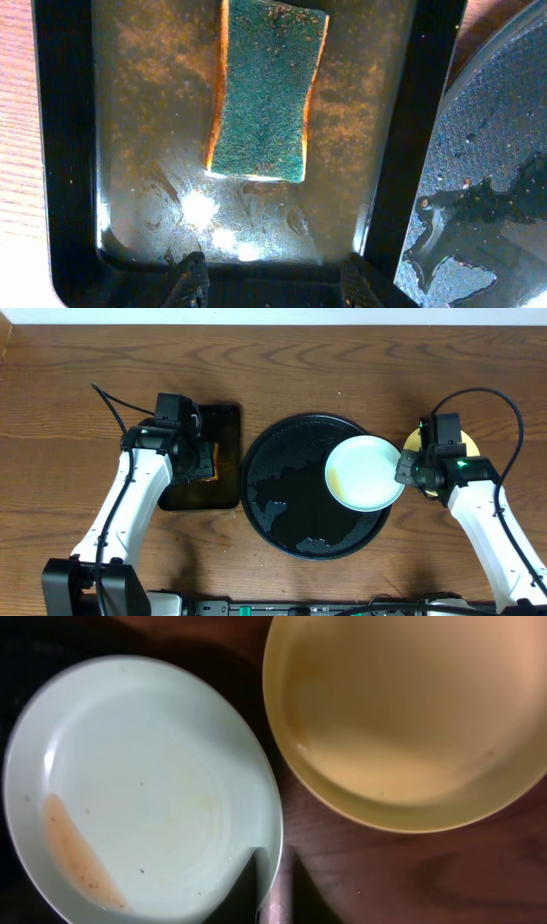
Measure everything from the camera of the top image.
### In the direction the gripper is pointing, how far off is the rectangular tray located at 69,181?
2.5 inches

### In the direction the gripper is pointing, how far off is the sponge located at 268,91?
3.1 inches

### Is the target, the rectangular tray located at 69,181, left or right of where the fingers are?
left

